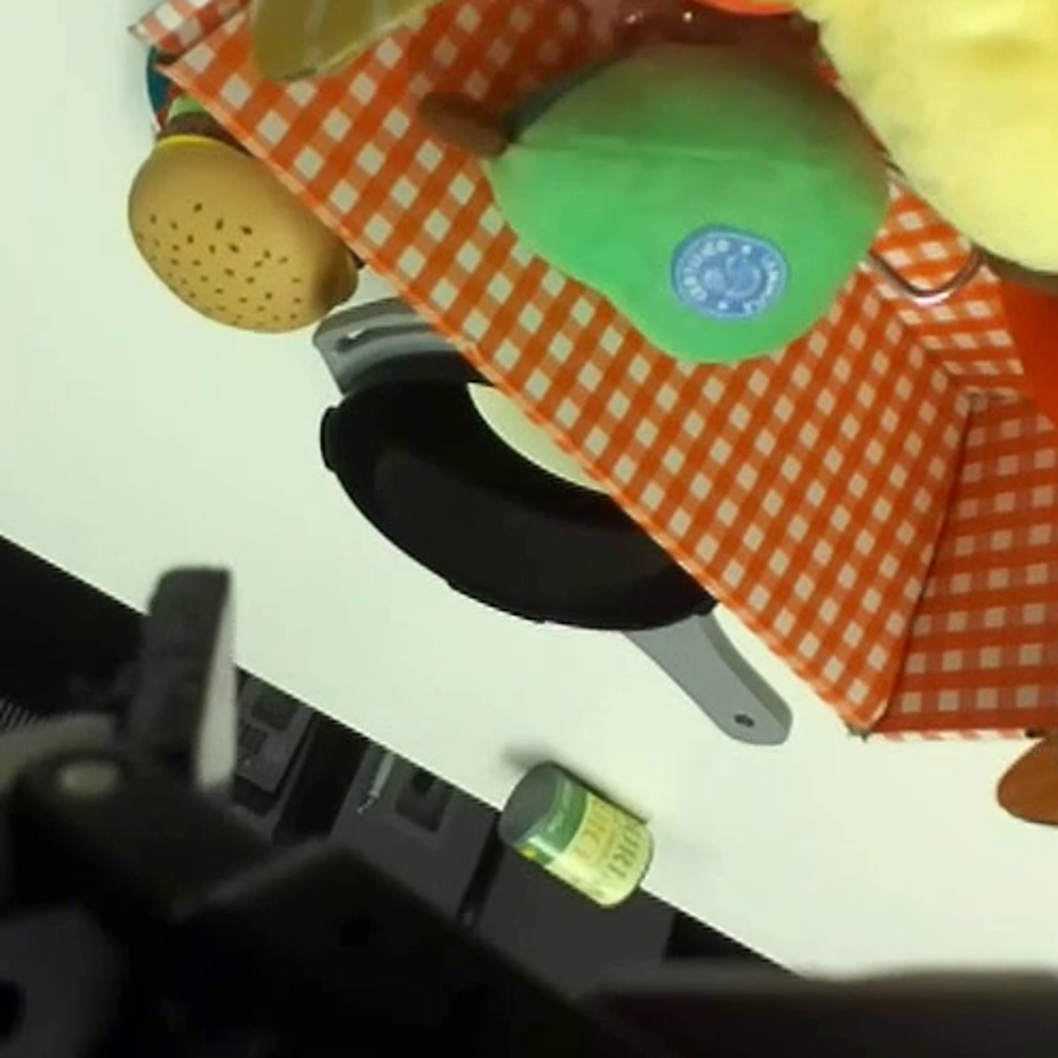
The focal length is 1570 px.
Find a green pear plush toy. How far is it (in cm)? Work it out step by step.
Location: (687, 163)
Edge pixels: (570, 277), (745, 50)
Size in the image = sqrt((745 - 570)^2 + (277 - 50)^2) = 287 px
Actual size ≈ 5.6 cm
Distance from the camera = focal length * actual size / size in the image = 1570 * 5.6 / 287 = 30.6 cm
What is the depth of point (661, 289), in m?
0.312
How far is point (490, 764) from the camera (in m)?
0.799
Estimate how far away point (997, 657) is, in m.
0.374
